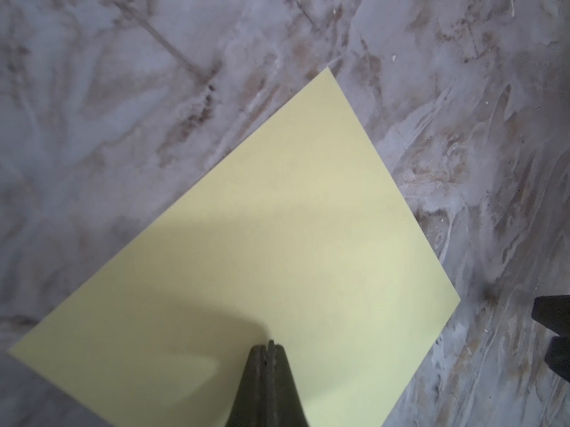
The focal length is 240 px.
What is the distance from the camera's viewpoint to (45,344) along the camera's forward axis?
0.066 meters

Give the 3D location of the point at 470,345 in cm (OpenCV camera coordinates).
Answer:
(11.4, 7.7, 15.5)

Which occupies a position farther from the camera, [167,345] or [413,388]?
[413,388]

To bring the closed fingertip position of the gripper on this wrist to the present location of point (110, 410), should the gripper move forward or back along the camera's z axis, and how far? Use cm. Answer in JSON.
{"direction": "back", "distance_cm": 2.0}

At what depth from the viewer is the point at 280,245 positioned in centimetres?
9.9

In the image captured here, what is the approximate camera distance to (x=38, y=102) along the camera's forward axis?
0.213 ft

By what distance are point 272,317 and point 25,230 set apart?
0.281 feet

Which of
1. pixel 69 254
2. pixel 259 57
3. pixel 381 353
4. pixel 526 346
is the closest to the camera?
pixel 69 254

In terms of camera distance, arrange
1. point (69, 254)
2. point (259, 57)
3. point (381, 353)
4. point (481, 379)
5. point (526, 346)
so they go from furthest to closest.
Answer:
point (526, 346) > point (481, 379) > point (381, 353) > point (259, 57) > point (69, 254)

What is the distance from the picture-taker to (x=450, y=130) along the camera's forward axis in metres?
0.141

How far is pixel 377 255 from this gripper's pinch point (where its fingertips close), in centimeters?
6.7

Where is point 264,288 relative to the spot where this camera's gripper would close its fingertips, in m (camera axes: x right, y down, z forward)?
(-0.002, -0.024, 0.002)

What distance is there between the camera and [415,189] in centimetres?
13.1

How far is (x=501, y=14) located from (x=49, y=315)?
26.2 centimetres

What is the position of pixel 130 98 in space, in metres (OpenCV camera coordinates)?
(-0.050, -0.035, 0.075)

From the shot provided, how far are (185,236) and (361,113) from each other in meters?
0.093

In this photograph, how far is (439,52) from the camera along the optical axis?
13.5cm

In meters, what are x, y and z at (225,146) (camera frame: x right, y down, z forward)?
(-0.022, -0.023, 0.088)

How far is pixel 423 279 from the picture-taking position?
0.443ft

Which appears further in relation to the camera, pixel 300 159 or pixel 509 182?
pixel 509 182

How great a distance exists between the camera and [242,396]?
6.7cm

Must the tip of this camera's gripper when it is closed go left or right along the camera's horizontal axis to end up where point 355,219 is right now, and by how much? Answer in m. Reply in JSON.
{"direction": "right", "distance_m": 0.039}

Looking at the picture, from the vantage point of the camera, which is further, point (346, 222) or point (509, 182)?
point (509, 182)

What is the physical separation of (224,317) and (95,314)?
0.137ft

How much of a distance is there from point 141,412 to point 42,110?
3.77 inches

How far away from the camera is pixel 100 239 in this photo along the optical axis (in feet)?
0.236

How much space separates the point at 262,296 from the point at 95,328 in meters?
0.057
